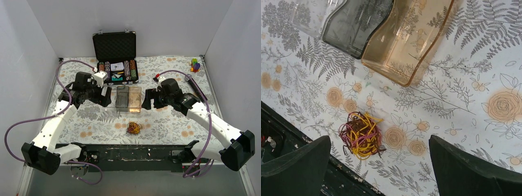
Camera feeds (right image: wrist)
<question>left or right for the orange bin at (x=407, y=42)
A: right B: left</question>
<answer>A</answer>
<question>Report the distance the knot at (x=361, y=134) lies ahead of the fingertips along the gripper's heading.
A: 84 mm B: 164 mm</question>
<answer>A</answer>
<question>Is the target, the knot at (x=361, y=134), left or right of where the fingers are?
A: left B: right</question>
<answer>A</answer>
